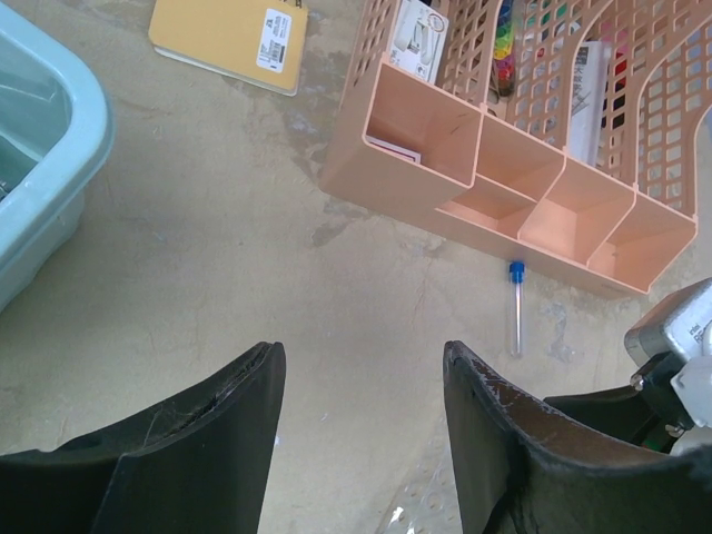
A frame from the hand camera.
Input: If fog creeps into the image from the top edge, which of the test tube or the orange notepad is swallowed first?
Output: the orange notepad
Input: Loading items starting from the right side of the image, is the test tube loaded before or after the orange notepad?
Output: before
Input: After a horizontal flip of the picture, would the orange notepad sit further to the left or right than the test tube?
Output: right
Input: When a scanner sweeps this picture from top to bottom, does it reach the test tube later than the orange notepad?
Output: yes
